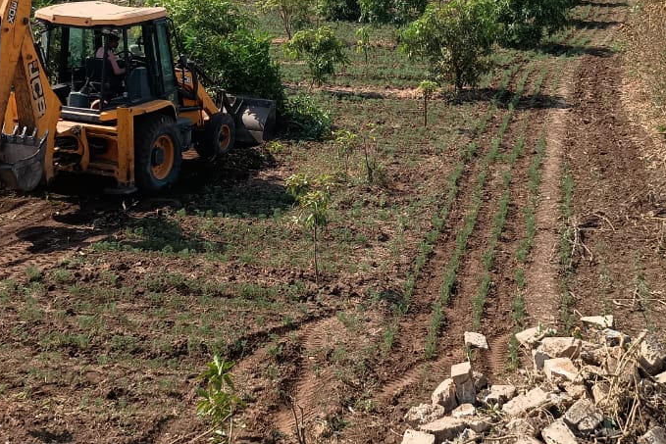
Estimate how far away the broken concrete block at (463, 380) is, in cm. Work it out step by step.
Opposite edges: (460, 363), (469, 403)
Actual size ≈ 37.8 cm
Size in the image = √((469 - 460)² + (403 - 363)²) = 41 px
Focal length ≈ 780 px
Depth = focal length · actual size / size in the image = 780 · 37.8 / 41 = 719.1 cm
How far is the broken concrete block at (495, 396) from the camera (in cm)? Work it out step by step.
Opposite edges: (482, 403), (512, 384)
Actual size ≈ 32.4 cm
Size in the image = √((512 - 482)² + (403 - 384)²) = 36 px
Depth = focal length · actual size / size in the image = 780 · 32.4 / 36 = 702.0 cm
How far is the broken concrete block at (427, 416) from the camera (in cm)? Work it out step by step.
Opposite edges: (404, 419), (443, 407)
Actual size ≈ 36.1 cm
Size in the image = √((443 - 404)² + (419 - 407)²) = 41 px
Depth = focal length · actual size / size in the image = 780 · 36.1 / 41 = 686.8 cm
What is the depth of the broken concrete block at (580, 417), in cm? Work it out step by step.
Opposite edges: (572, 403), (597, 428)
Actual size ≈ 29.4 cm
Size in the image = √((597 - 572)² + (428 - 403)²) = 35 px
Depth = focal length · actual size / size in the image = 780 · 29.4 / 35 = 655.2 cm
